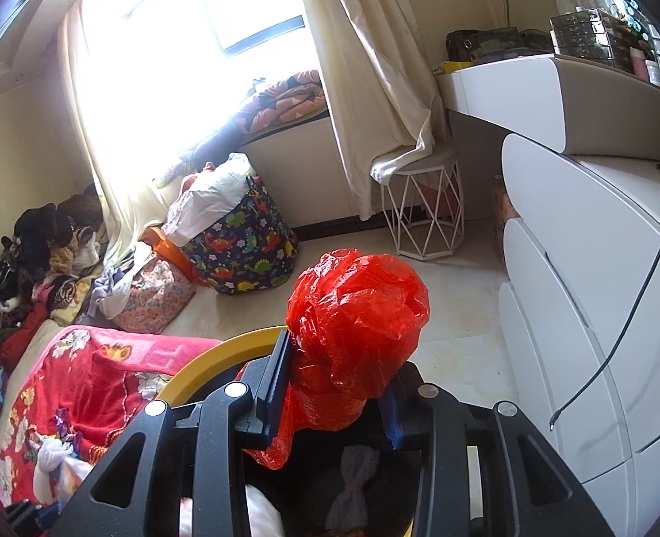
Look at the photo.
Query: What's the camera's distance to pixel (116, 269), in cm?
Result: 115
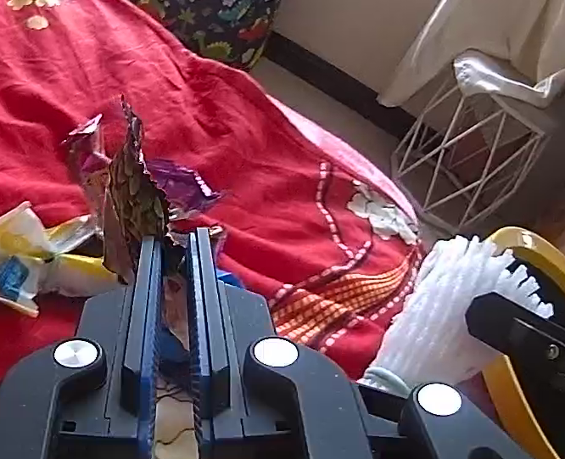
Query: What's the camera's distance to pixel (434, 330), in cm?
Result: 20
